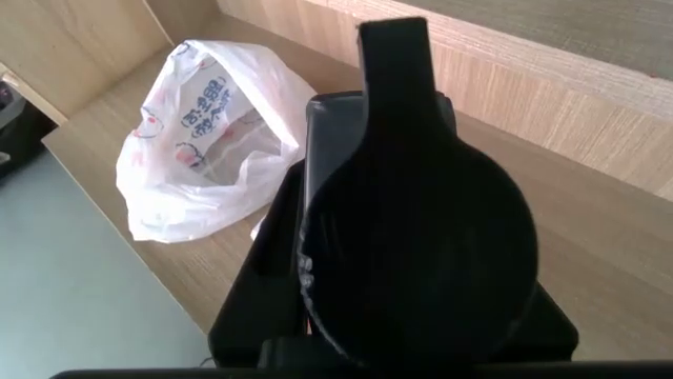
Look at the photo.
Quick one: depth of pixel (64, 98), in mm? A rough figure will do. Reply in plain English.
In camera coordinates, pixel (64, 98) has a depth of 700mm.
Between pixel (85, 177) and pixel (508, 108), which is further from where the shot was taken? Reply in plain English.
Between pixel (508, 108) and pixel (85, 177), the one lying at greater depth is pixel (85, 177).
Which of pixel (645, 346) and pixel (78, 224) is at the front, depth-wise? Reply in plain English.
Of pixel (645, 346) and pixel (78, 224), the lower depth value goes to pixel (645, 346).
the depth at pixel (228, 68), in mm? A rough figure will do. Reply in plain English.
The depth at pixel (228, 68) is 476mm.
